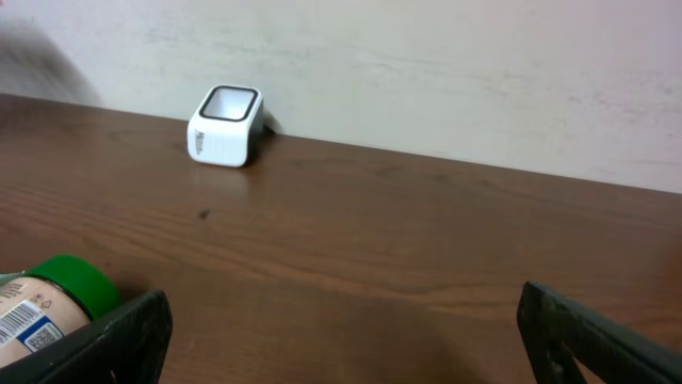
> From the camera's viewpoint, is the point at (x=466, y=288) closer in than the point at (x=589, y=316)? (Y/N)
N
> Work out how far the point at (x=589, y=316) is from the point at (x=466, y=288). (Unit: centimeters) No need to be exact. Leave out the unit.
28
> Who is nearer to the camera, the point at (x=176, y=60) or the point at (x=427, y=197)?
point at (x=427, y=197)
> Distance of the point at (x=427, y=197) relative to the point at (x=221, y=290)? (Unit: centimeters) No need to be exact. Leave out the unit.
30
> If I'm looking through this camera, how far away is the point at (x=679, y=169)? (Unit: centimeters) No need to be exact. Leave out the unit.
55
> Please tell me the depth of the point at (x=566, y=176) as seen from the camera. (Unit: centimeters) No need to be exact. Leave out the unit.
59
